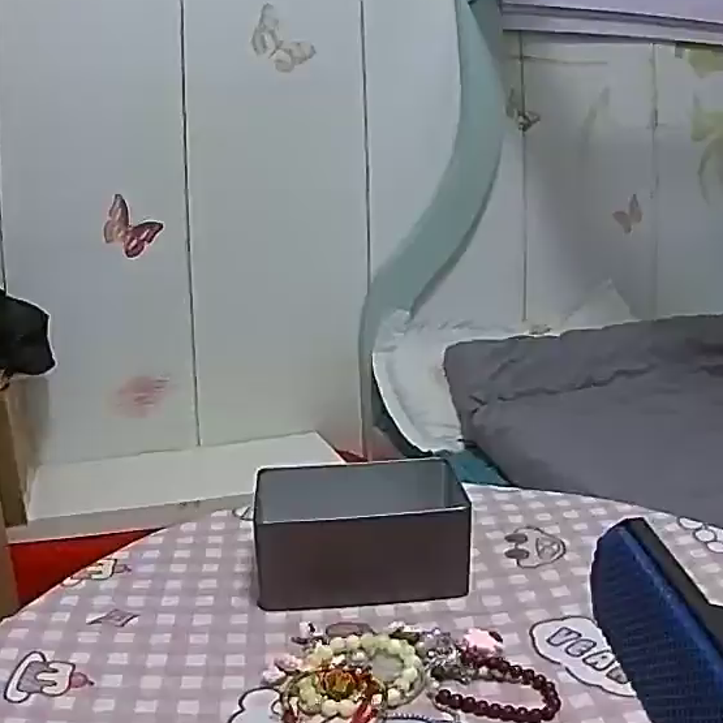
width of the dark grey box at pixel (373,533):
140 mm
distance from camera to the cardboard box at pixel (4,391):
1378 mm
